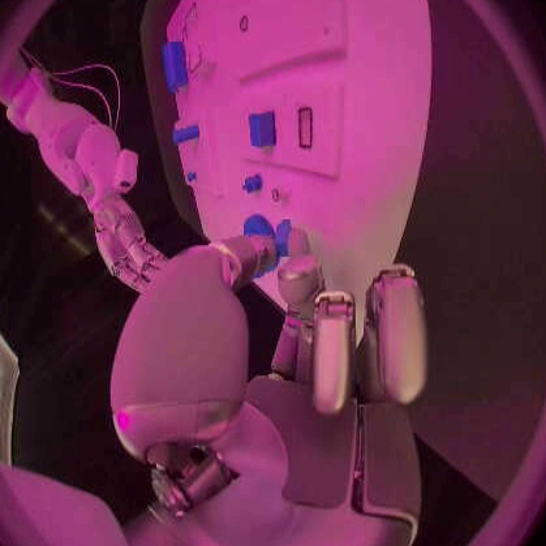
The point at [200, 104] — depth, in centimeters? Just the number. 19.9
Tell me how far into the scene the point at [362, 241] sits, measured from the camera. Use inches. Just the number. 5.3
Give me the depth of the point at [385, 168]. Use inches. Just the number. 3.7
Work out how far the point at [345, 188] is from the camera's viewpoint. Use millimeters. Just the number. 123
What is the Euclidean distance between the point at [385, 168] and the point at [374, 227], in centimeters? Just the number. 3.7
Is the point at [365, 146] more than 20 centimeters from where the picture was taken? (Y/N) N
